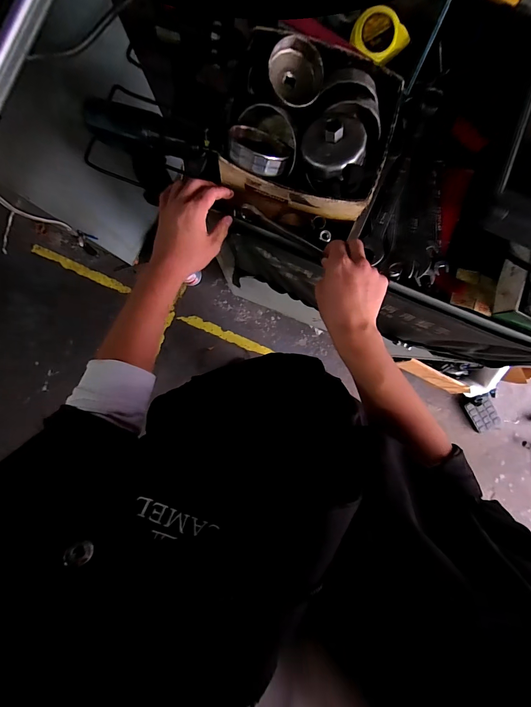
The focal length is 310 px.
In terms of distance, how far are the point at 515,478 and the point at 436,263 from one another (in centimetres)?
160.3

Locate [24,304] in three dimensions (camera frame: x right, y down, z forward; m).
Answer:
(-1.108, -0.225, 1.416)

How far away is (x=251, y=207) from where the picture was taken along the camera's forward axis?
434 mm

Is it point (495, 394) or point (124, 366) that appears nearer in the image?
point (124, 366)

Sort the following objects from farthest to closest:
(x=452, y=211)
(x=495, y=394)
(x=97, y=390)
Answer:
(x=495, y=394) > (x=452, y=211) > (x=97, y=390)

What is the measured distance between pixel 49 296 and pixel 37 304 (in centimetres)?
6.4

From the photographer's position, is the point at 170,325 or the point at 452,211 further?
the point at 170,325

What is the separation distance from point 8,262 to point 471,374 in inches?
83.32

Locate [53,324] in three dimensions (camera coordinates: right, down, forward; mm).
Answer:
(-1020, -137, 1478)

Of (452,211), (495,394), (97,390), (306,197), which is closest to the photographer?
(97,390)

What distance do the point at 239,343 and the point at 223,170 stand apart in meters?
1.064

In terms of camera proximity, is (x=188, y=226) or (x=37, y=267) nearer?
(x=188, y=226)

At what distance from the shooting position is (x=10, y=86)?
19.45 inches

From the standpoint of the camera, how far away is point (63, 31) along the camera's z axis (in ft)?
1.994

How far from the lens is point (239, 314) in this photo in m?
1.446

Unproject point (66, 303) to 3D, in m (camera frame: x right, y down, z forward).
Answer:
(-0.955, -0.240, 1.479)

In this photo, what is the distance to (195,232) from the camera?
392 mm

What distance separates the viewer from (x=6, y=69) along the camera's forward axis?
0.480 meters

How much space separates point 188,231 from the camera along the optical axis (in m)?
0.387

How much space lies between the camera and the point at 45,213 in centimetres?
76.3

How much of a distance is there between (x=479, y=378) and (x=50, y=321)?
6.368ft

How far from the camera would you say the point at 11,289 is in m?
1.427

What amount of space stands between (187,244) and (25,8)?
0.486 metres
